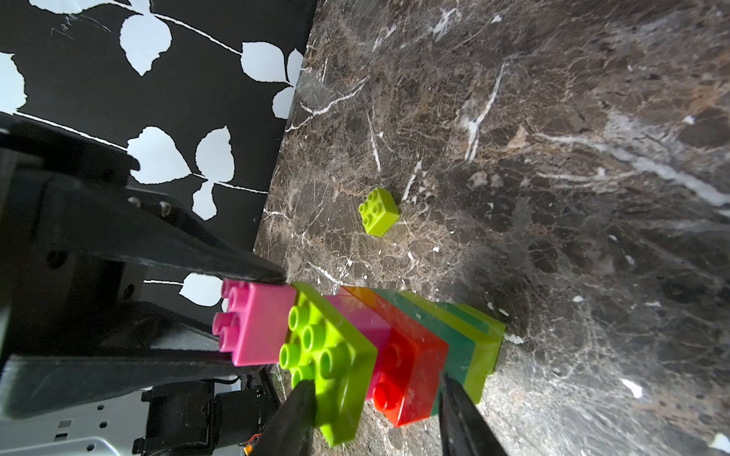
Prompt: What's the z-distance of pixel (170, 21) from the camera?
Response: 20.1 inches.

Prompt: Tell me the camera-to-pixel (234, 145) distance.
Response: 24.0 inches.

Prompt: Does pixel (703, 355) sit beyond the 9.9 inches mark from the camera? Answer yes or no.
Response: No.

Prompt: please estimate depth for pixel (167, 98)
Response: 21.0 inches.

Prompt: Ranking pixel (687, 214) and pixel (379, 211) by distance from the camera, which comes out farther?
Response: Pixel (379, 211).

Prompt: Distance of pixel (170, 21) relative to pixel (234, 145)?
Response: 8.4 inches.

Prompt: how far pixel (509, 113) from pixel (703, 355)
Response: 6.1 inches.

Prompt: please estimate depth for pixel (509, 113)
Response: 7.8 inches.

